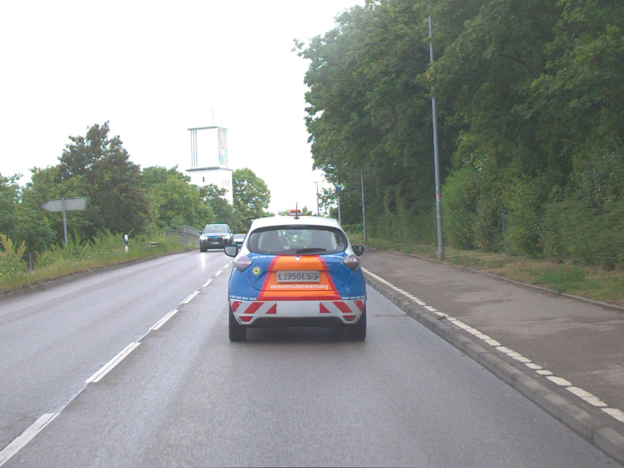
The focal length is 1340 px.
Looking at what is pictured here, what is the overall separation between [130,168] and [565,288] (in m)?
44.5

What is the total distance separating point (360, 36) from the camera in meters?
59.2

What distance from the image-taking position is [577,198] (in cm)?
3041

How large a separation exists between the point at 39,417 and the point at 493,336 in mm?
6797

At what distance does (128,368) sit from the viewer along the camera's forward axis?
44.7 ft

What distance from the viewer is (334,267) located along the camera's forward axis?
610 inches

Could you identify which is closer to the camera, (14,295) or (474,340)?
(474,340)

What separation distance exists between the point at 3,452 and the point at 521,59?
27.5 metres

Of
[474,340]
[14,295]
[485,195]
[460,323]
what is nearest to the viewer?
[474,340]

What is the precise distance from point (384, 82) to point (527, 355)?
42304 mm

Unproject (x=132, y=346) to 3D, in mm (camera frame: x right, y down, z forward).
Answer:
(-2153, 1337, 16033)

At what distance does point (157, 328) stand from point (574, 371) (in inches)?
321

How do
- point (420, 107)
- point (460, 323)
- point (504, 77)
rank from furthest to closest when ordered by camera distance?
1. point (420, 107)
2. point (504, 77)
3. point (460, 323)

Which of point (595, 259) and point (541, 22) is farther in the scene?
point (541, 22)

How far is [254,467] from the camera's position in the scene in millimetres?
8210

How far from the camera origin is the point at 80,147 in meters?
64.7

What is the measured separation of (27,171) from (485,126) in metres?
23.1

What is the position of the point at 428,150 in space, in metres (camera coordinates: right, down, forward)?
(4.50, -3.19, 51.45)

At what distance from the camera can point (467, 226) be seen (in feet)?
143

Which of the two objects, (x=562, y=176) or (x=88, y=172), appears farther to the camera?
(x=88, y=172)

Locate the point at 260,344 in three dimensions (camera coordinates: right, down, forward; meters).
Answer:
(-0.61, 1.31, 15.92)

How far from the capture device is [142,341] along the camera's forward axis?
16639mm

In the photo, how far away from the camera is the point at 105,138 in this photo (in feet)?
212
